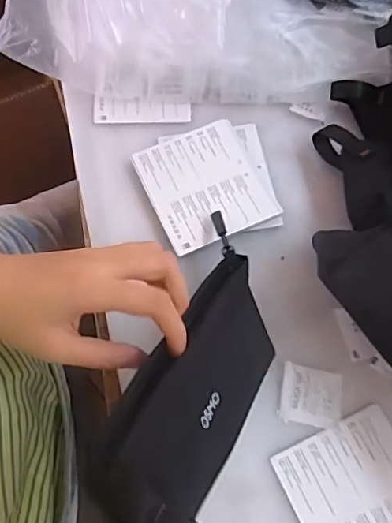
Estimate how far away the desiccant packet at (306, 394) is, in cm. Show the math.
Edge pixels: (310, 367), (310, 425)
Physical span ≈ 4.2 cm
Span in the image = 425 − 367 = 58 px
Focal length ≈ 490 px
Distance from the camera = focal length × physical span ÷ span in the image = 490 × 4.2 ÷ 58 = 35.5 cm
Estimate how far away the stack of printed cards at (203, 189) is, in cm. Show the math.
Edge pixels: (152, 206), (251, 163)
Physical span ≈ 9.1 cm
Span in the image = √((251 − 152)² + (206 − 163)²) = 108 px
Distance from the camera = focal length × physical span ÷ span in the image = 490 × 9.1 ÷ 108 = 41.3 cm
